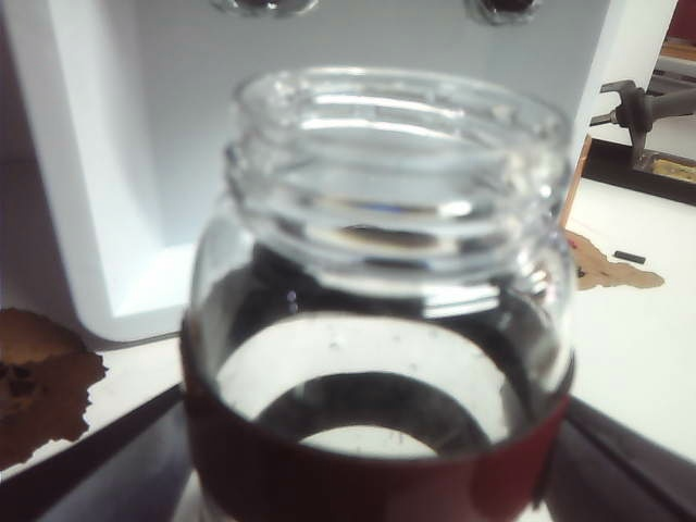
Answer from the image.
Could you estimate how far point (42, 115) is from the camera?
Roughly 15.5 cm from the viewpoint.
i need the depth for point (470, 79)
Approximately 24.0 cm.
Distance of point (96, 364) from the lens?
Looks like 22.6 cm.
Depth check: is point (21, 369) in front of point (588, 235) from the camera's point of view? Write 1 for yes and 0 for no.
1
